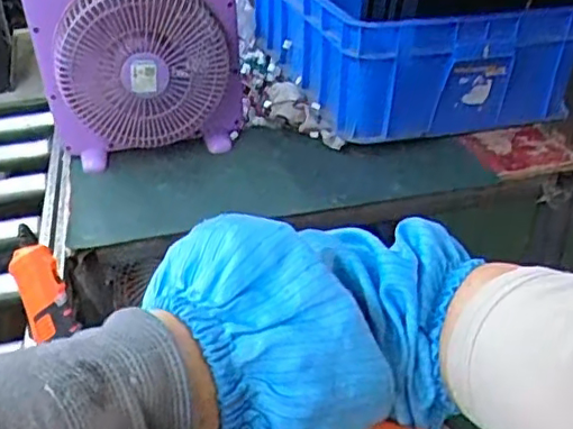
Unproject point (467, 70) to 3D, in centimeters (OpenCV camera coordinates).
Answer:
(27.8, -22.2, 103.6)

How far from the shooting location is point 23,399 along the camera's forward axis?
0.176 m

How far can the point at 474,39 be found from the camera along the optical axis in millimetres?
1010

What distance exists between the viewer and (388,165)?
3.303 feet

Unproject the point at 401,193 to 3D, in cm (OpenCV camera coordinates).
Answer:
(16.4, -3.0, 95.8)

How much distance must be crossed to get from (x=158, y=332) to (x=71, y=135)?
0.875 meters

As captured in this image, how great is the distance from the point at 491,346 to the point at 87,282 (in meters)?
0.743

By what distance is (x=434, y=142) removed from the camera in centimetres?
108.0

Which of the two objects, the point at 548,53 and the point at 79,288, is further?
the point at 548,53

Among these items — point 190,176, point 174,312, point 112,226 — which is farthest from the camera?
point 190,176

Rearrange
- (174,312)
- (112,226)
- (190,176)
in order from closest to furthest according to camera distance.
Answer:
1. (174,312)
2. (112,226)
3. (190,176)

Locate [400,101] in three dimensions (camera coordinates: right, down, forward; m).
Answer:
(0.172, -0.171, 1.016)

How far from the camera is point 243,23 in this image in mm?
1394

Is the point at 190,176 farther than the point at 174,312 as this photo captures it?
Yes

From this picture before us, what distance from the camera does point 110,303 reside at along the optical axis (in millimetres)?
957

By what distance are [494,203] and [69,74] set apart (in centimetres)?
66.1

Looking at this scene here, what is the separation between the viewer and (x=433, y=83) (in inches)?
40.23

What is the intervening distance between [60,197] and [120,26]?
0.284 meters

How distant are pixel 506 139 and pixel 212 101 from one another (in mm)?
475

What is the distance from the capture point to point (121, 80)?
95.6 cm

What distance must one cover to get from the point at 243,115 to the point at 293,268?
86.2cm

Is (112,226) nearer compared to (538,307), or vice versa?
(538,307)

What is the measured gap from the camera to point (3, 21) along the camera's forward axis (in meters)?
1.513
